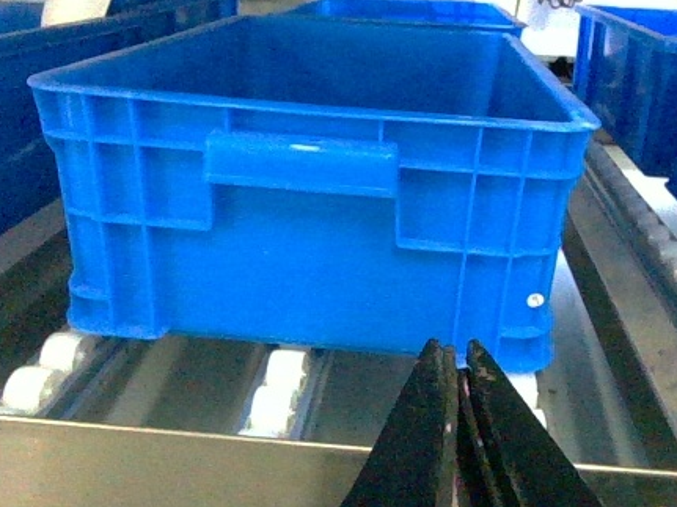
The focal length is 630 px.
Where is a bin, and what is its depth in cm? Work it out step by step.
Position in the image: (305, 184)
Opposite edges: (52, 149), (569, 194)
Apparent span = √((569 − 52)² + (194 − 149)²) = 519 px
True span ≈ 29.8 cm
Depth = focal length × true span ÷ apparent span = 630 × 29.8 ÷ 519 = 36.2 cm
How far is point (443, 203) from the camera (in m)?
0.354
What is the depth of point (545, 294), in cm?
38.1
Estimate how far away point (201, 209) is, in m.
0.367
